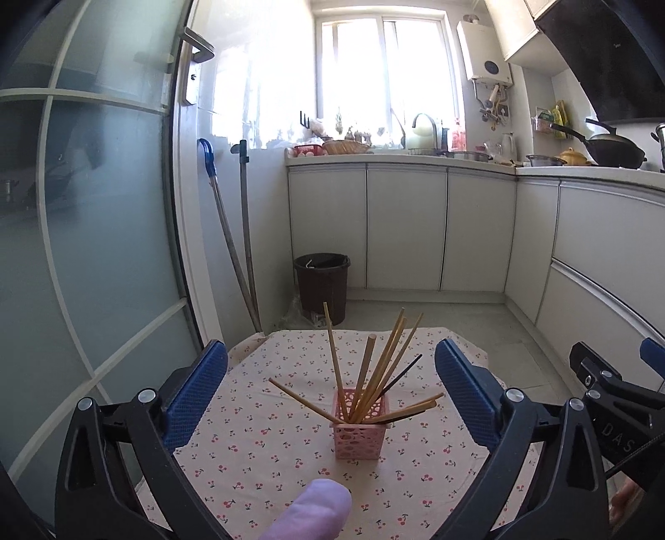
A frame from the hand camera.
Based on this photo, what's the distance between the spot at (222, 71) and the spot at (202, 452) (meters)? Round it. Leave out the unit.
0.98

What is the distance between the camera and the spot at (325, 230) (meters)? Round it. Leave out the unit.
1.30

Depth to the spot at (528, 368), please. Measure in meters. Round it. Leave out the unit.
0.75

